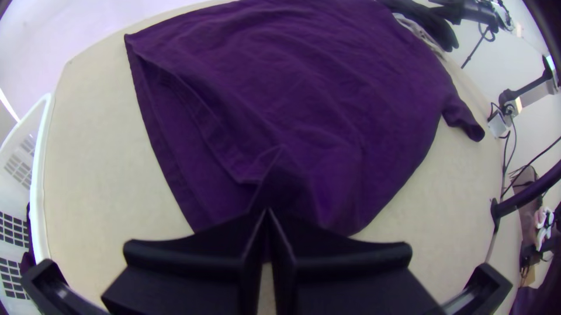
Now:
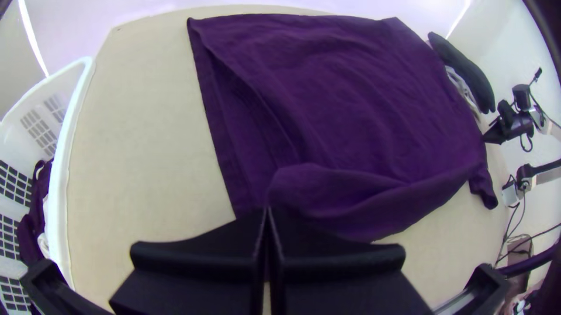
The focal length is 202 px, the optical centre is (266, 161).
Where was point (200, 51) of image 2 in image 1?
[133, 59]
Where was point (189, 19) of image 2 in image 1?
[125, 35]
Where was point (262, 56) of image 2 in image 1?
[187, 47]
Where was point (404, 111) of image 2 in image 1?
[345, 58]
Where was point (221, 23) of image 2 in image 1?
[153, 30]
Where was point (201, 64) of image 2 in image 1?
[135, 70]
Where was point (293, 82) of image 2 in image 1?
[217, 60]
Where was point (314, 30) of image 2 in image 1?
[241, 11]
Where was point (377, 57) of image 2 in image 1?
[311, 19]
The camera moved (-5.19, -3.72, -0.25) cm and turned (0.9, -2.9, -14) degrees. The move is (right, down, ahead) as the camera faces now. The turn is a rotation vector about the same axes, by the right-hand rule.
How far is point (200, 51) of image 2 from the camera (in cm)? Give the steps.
Match in image 1: (133, 59)
Lens distortion: too large to triangulate
Estimated depth ~ 23.9 cm
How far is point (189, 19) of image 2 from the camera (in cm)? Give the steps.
Match in image 1: (125, 35)
Lens distortion: too large to triangulate
Estimated depth ~ 26.9 cm
